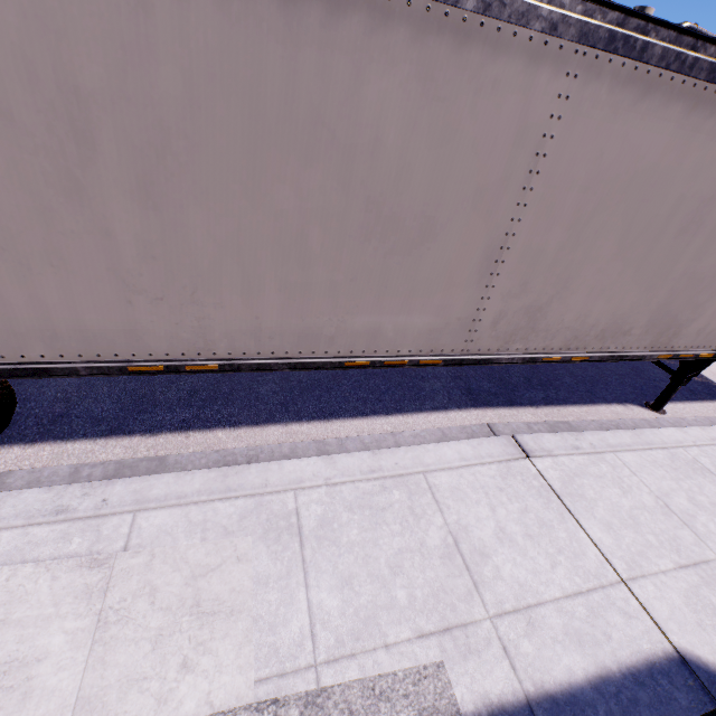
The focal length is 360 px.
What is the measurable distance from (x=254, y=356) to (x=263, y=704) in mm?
2295

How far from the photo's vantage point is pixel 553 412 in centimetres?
520

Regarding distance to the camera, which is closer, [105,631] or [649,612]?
[105,631]

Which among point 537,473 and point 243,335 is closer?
point 243,335

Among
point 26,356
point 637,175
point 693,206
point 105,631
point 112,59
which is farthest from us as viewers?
point 693,206

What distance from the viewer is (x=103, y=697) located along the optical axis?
194cm

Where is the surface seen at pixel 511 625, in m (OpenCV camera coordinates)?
(1.09, 1.90, 2.54)

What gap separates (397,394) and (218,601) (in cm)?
310

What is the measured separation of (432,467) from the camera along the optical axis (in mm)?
3572

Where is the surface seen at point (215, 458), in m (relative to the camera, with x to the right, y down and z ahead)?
(-1.43, 1.00, 3.58)

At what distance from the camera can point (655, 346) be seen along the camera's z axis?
4.50 m

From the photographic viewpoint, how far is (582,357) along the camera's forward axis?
423 cm

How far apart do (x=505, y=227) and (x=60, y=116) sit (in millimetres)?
3055

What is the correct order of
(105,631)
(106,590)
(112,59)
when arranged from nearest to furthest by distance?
(112,59) < (105,631) < (106,590)

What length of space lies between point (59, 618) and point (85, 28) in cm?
327

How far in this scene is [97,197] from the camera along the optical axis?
2.20 meters

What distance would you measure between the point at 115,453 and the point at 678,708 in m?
4.80

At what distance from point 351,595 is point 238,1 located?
367cm

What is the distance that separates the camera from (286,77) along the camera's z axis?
2090 mm

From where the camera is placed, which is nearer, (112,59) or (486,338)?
(112,59)

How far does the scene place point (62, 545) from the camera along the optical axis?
2.58 metres

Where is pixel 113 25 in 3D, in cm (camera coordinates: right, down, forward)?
(-123, -168, 180)

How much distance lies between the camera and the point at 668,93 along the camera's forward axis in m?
2.69
